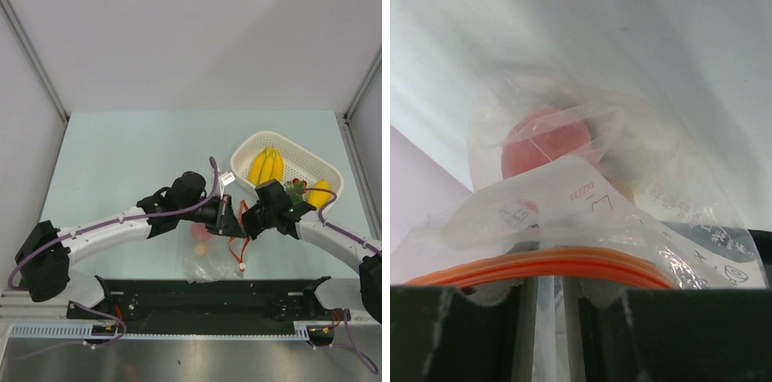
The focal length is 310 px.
How far is the fingertip position from the strip @ (549,263)? Answer in inches.
About 2 inches straight-line.

